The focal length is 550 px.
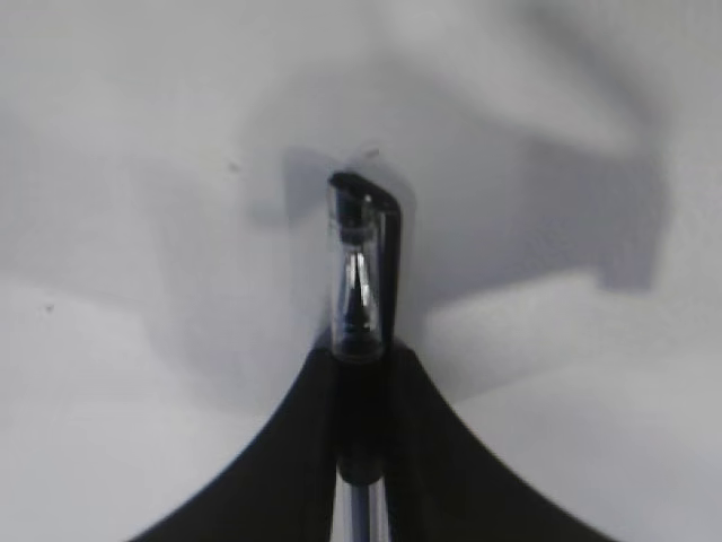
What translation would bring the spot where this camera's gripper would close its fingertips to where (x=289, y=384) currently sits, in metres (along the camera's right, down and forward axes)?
(-0.015, 0.005, 0.004)

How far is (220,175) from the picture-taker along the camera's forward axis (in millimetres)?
106

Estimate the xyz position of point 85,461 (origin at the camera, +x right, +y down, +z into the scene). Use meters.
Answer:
(-0.068, 0.052, 0.136)

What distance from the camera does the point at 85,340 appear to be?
0.402 ft

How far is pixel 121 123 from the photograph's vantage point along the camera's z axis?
10.3 centimetres

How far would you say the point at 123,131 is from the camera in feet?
0.340

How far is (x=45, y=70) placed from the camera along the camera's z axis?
0.100 m

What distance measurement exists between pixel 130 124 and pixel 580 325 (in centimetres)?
9.8

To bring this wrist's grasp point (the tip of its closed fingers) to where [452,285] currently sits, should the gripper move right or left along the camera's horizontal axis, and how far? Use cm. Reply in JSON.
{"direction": "right", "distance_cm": 2.0}

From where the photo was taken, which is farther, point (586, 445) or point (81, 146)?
point (586, 445)

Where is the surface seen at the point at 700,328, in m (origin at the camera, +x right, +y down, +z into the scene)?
(0.069, 0.016, 0.115)

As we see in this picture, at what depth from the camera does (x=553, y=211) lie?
10.7 centimetres

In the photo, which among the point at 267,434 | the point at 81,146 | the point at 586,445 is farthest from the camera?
the point at 586,445

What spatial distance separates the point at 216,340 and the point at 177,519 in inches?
2.33

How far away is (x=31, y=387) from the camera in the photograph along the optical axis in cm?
12.8

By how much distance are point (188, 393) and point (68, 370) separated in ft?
0.090

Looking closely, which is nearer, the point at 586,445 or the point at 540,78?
the point at 540,78

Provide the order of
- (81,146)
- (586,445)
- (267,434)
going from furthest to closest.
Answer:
1. (586,445)
2. (81,146)
3. (267,434)

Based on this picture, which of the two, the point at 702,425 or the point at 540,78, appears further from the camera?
the point at 702,425

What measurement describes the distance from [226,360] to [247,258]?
26 mm

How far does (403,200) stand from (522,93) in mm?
29

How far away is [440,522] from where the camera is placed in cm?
6.2

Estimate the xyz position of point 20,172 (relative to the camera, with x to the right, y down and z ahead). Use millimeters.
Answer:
(-66, -15, 108)

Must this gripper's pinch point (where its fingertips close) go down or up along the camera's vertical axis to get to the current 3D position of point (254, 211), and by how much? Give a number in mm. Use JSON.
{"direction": "up", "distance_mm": 33}

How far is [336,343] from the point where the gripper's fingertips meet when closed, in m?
0.011

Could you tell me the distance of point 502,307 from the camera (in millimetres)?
115
